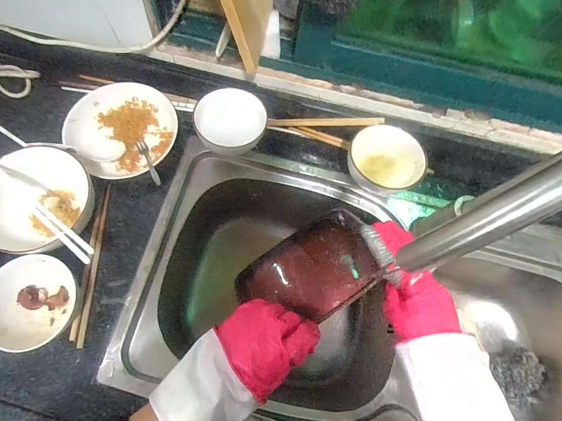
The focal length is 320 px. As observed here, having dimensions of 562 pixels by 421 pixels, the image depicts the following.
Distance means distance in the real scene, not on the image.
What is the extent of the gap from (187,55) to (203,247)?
0.334 metres

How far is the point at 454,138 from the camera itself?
1.710 feet

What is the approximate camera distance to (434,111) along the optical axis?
0.502 m

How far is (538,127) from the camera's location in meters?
0.511

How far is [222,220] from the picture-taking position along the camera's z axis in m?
0.629

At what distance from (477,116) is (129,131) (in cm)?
52.9

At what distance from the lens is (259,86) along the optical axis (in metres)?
0.510

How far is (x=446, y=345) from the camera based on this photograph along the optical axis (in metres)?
0.360

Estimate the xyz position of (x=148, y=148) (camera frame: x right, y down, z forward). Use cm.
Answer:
(-21.8, -10.1, 50.5)

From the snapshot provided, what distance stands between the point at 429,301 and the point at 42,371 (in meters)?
0.479

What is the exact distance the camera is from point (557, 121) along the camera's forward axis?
1.640ft

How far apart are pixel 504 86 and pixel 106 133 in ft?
1.931

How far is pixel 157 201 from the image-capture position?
1.577 ft

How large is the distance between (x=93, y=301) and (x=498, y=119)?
0.630 m

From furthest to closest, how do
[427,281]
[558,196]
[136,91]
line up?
[136,91], [427,281], [558,196]

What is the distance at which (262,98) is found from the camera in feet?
1.728

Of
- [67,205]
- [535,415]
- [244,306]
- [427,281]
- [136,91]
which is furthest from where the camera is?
[535,415]

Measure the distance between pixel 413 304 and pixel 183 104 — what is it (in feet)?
1.503

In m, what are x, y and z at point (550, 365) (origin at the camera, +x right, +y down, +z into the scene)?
(0.446, 0.261, 0.592)

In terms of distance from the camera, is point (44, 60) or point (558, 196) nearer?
point (558, 196)

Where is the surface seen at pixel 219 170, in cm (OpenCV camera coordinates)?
(-10.6, -6.8, 53.2)

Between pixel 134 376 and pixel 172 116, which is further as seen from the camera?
pixel 172 116

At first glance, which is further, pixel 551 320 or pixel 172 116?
pixel 551 320
